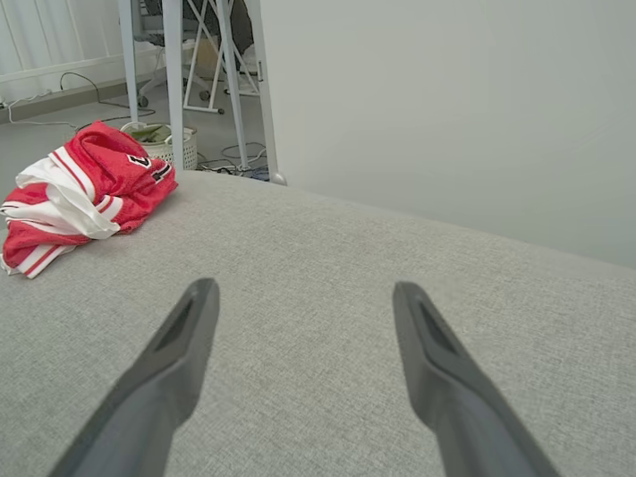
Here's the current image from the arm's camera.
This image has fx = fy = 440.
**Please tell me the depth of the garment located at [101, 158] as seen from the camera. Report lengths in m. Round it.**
0.44 m

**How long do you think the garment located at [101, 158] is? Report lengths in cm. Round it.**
17 cm

